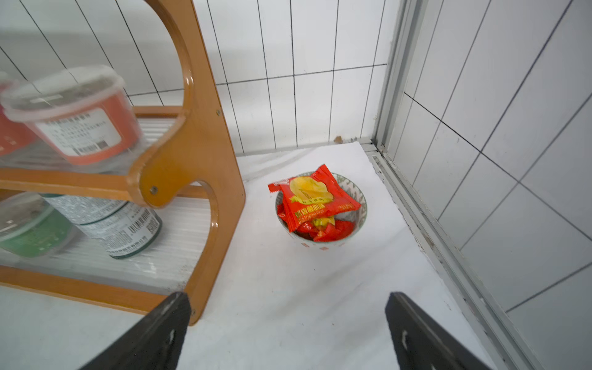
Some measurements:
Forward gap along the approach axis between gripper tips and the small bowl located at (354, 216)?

171 mm.

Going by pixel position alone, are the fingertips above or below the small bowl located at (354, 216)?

Below.

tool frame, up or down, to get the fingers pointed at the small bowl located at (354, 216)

Down.

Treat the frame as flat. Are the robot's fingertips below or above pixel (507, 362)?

Above.

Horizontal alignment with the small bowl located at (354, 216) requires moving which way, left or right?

Right.

